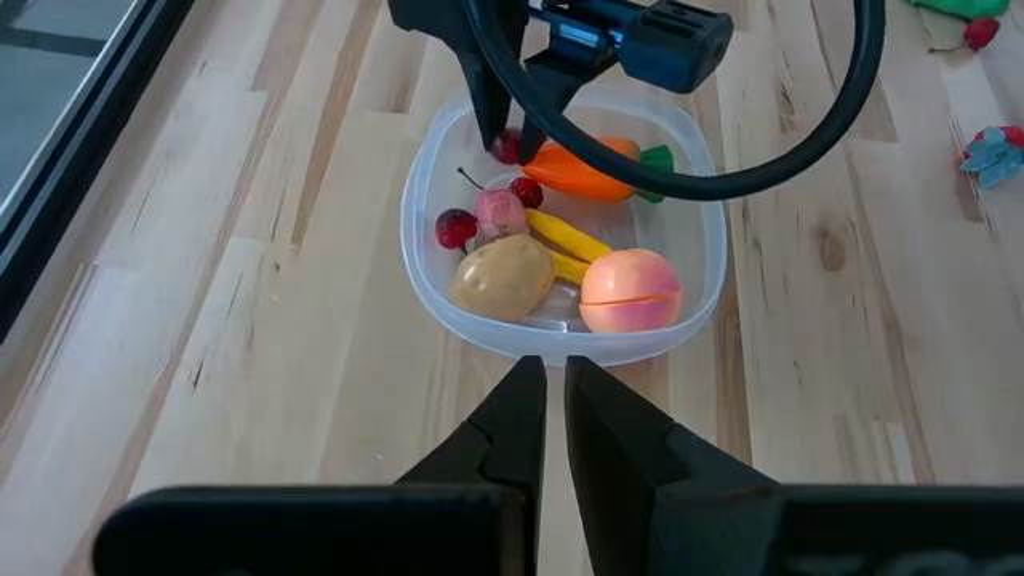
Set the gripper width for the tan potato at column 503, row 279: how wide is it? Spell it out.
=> Five centimetres
